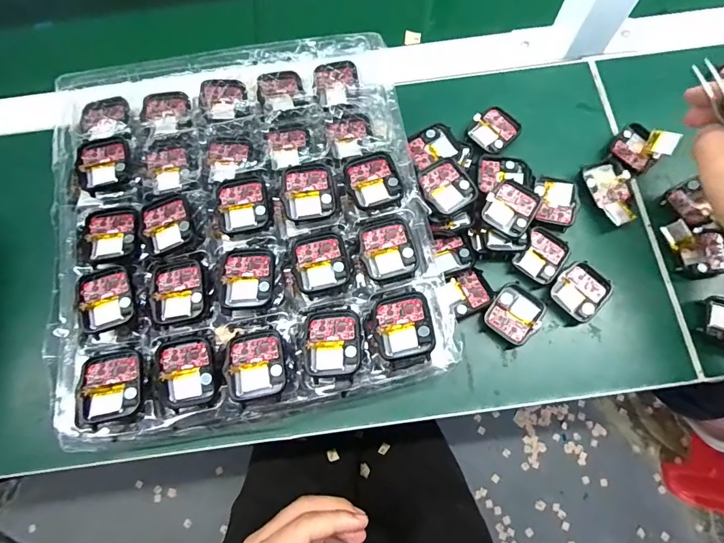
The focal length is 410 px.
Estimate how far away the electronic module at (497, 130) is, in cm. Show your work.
Edge pixels: (474, 114), (509, 143)
True size ≈ 4.1 cm
Apparent size = √((509 - 474)² + (143 - 114)²) = 45 px
Depth = focal length × true size / apparent size = 410 × 4.1 / 45 = 37.4 cm
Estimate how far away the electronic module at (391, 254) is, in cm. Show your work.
Edge pixels: (388, 220), (388, 281)
True size ≈ 4.3 cm
Apparent size = 281 - 220 = 61 px
Depth = focal length × true size / apparent size = 410 × 4.3 / 61 = 28.9 cm
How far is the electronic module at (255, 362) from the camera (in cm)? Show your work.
Edge pixels: (254, 333), (254, 399)
True size ≈ 4.2 cm
Apparent size = 399 - 333 = 66 px
Depth = focal length × true size / apparent size = 410 × 4.2 / 66 = 26.1 cm
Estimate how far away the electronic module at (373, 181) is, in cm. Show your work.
Edge pixels: (360, 158), (380, 208)
True size ≈ 4.0 cm
Apparent size = √((380 - 360)² + (208 - 158)²) = 54 px
Depth = focal length × true size / apparent size = 410 × 4.0 / 54 = 30.4 cm
